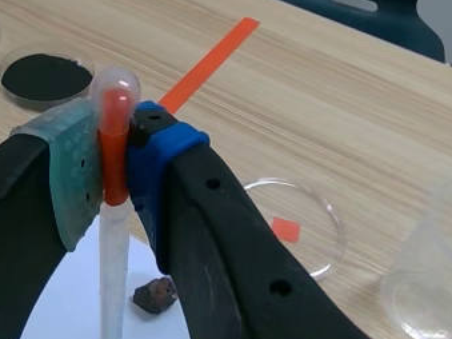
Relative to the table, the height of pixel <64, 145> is twenty-five centimetres.
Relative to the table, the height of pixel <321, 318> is twenty-seven centimetres.
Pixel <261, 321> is twenty-seven centimetres above the table.
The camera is thirty-two centimetres above the table.
